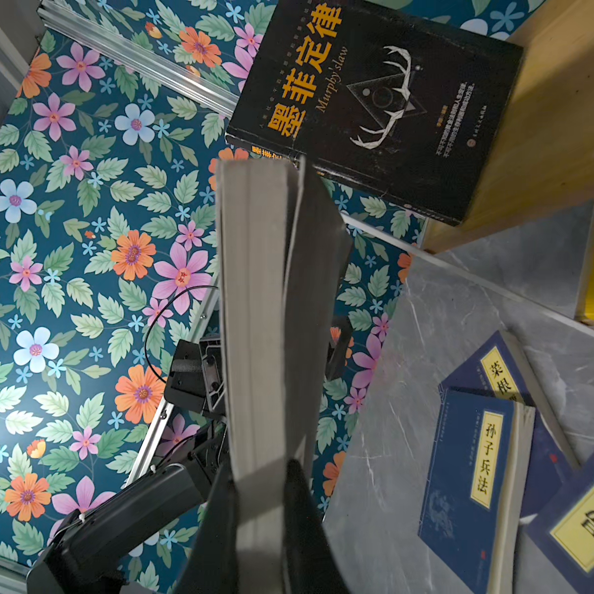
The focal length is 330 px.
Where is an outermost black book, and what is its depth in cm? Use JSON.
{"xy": [375, 89], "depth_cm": 28.6}
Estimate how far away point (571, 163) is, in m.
0.194
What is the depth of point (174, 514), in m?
0.388
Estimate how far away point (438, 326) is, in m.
0.576
